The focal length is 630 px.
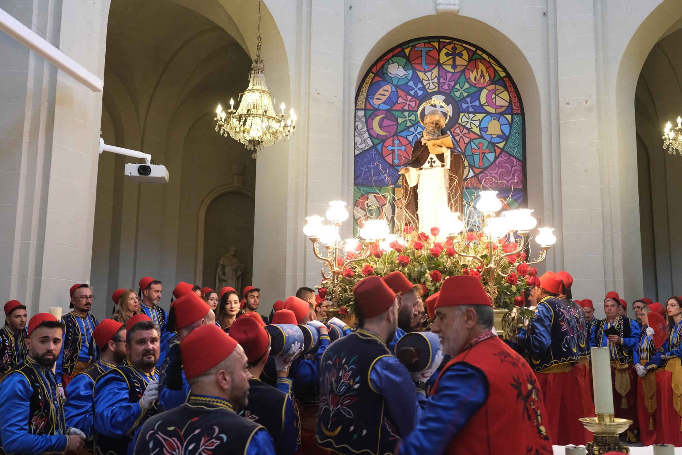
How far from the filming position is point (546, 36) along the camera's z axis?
12180mm

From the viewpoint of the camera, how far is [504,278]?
5.98 meters

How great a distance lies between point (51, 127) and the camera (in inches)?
324

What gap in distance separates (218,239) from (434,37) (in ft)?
26.9

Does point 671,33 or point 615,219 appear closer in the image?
point 615,219

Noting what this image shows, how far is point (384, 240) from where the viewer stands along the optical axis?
264 inches

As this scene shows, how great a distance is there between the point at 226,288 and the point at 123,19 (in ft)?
30.2

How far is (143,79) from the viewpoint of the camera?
15359 mm

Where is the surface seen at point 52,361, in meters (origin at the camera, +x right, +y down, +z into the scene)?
(-1.72, 0.80, 3.74)

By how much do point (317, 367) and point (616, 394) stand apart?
21.1 feet

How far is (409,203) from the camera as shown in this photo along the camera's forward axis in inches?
382

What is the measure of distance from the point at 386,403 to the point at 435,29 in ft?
36.1

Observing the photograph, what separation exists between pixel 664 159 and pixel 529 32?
641cm

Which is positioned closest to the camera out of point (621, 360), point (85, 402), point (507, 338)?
point (85, 402)

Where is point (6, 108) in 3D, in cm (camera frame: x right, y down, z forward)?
(-433, -154, 814)

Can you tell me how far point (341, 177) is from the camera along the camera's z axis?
11.6 m

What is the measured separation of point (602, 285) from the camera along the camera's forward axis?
10992mm

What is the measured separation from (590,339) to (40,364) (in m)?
7.61

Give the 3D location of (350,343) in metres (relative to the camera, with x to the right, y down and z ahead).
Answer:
(0.04, 0.56, 3.04)

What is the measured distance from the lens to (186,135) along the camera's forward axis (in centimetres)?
1695

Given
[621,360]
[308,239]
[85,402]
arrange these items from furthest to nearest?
[308,239] > [621,360] > [85,402]

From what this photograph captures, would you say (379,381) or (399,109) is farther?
(399,109)
